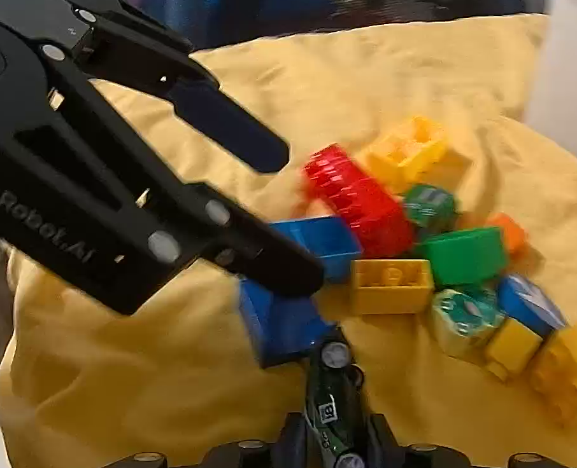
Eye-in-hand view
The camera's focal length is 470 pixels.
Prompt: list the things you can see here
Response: black gripper, toy bricks, yellow cloth

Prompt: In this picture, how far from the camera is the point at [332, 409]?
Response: About 12.3 cm

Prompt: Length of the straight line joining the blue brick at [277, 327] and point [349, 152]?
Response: About 13.3 cm

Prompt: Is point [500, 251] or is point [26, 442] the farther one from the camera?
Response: Point [500, 251]

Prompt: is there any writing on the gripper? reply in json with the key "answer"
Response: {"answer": "yes"}

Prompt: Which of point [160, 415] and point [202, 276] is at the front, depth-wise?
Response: Point [160, 415]

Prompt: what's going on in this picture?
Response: a black robot gripper is reaching over a pile of colorful toy bricks on a yellow cloth.

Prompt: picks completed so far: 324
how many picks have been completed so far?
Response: 324 picks have been completed so far.

